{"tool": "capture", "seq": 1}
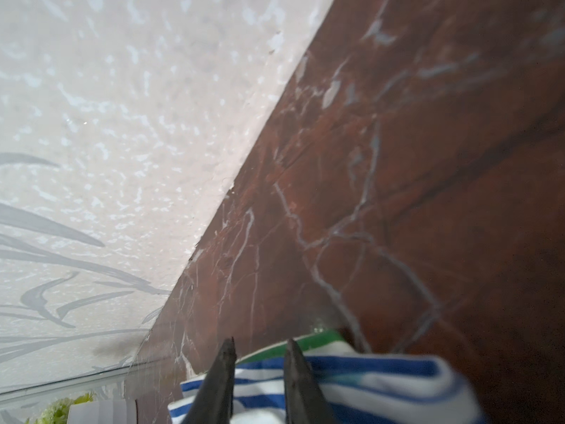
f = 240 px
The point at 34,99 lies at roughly 13 cm from the camera.
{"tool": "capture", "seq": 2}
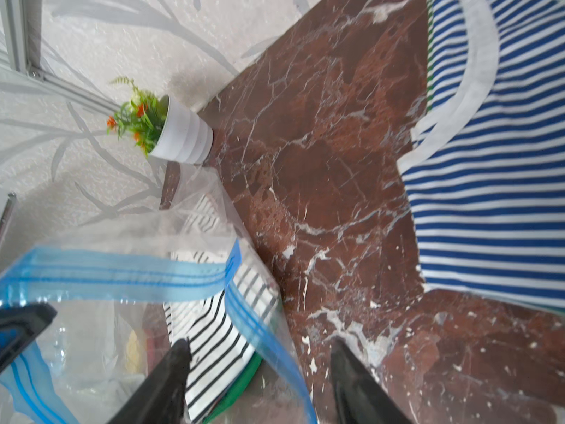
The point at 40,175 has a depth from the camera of 56 cm.
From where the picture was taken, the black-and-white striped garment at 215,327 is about 33 cm away.
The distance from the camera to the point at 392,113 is 27 cm.
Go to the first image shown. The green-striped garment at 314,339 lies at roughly 10 cm from the camera.
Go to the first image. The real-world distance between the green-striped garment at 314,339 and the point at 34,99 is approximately 20 cm.
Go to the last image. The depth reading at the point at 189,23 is 46 cm.
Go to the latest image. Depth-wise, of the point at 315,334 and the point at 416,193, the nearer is the point at 416,193.
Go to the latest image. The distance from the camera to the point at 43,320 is 14 cm.
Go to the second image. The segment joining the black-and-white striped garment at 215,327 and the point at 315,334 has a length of 15 cm.
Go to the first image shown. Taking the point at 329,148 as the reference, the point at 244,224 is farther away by 6 cm.
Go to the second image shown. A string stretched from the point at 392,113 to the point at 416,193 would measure 10 cm.
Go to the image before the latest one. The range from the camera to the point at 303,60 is 13 cm.
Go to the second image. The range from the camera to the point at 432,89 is 24 cm.
